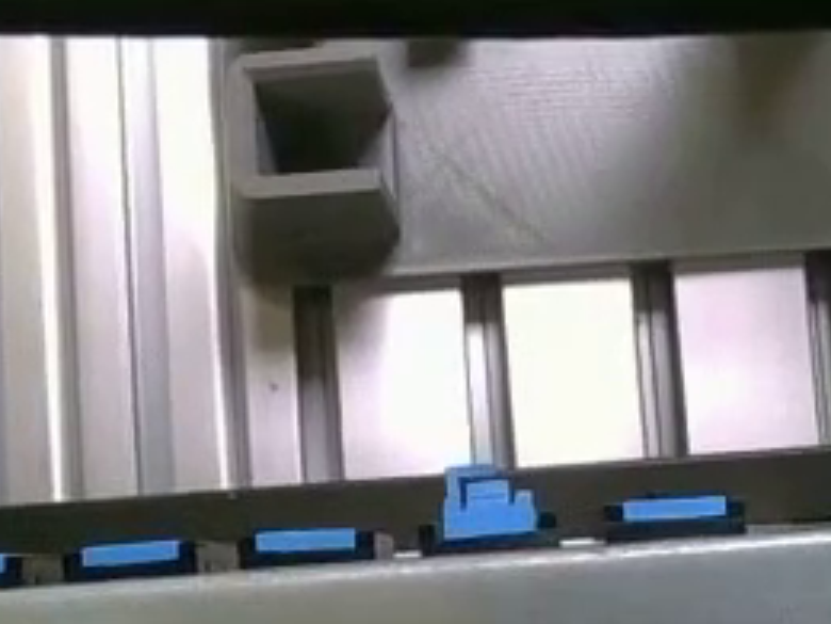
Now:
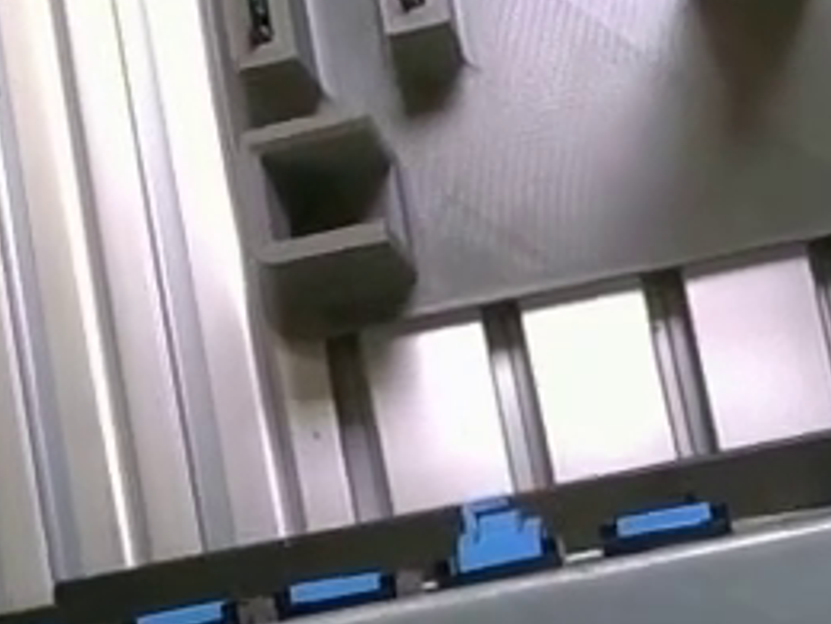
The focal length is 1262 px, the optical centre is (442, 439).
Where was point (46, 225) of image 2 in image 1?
[11, 129]
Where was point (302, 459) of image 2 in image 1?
[254, 410]
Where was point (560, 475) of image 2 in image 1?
[522, 460]
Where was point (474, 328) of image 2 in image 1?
[452, 296]
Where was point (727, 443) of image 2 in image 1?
[700, 447]
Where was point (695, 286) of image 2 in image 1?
[684, 283]
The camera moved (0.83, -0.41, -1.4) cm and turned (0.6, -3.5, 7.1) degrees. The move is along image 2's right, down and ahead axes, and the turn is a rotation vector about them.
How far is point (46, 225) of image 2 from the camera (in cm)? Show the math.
Same point in image 1: (11, 129)
Lens distortion: small
Without the rotation = (11, 129) rotated by (-0.6, 3.5, -7.1) degrees = (63, 199)
Parallax in y = 199 - 225 = -26 px
Pixels from centre = 199 - 439 = -240 px
Depth = (focal length * move down - pixels from centre * move ahead) / parallax = (1262 * (-0.41) - (-240) * (-1.4)) / (-26) = (-517.42 - 336) / (-26) = -853.42 / (-26) = 32.8 cm
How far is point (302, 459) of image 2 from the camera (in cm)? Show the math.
Same point in image 1: (254, 410)
Lens distortion: small
Without the rotation = (254, 410) rotated by (-0.6, 3.5, -7.1) degrees = (331, 442)
Parallax in x = 331 - 302 = 29 px
Pixels from centre = 331 - 442 = -111 px
Depth = (focal length * move right - pixels from centre * move ahead) / parallax = (1262 * 0.83 - (-111) * (-1.4)) / 29 = (1047.46 - 155.4) / 29 = 892.06 / 29 = 30.8 cm
